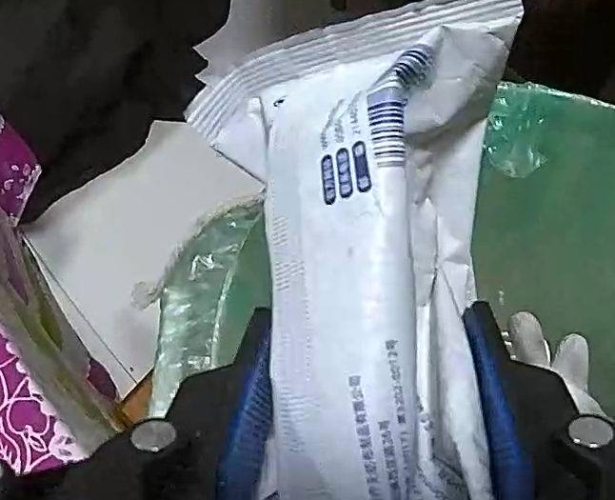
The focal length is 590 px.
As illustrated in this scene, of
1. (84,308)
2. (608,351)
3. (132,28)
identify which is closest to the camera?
(608,351)

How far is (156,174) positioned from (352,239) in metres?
1.11

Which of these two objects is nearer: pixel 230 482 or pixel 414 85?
pixel 230 482

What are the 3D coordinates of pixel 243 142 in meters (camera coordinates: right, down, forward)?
(-0.014, -0.023, 0.122)

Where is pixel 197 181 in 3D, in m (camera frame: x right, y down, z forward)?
(-0.218, -0.132, 1.136)

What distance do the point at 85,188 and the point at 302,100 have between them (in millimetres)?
1126

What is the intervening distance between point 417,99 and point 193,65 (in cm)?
126.7

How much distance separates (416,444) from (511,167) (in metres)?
0.19

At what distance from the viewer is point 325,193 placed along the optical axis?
3.89 inches

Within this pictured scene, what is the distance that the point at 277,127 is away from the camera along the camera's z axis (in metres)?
0.11

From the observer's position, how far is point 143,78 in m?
1.19

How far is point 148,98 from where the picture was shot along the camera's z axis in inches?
46.79

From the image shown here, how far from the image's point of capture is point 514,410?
0.259 feet

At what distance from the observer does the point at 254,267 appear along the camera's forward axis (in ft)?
0.65

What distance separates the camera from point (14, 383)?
0.17 metres

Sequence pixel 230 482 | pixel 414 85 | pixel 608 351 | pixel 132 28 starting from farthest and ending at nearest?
1. pixel 132 28
2. pixel 608 351
3. pixel 414 85
4. pixel 230 482

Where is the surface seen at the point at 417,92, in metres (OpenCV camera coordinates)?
(0.020, -0.029, 0.105)

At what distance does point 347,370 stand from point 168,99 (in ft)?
3.95

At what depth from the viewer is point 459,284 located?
104 mm

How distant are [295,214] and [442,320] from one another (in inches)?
1.22

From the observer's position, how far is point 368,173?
3.74 inches

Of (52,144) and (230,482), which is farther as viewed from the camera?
(52,144)

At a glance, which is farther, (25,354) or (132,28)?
(132,28)
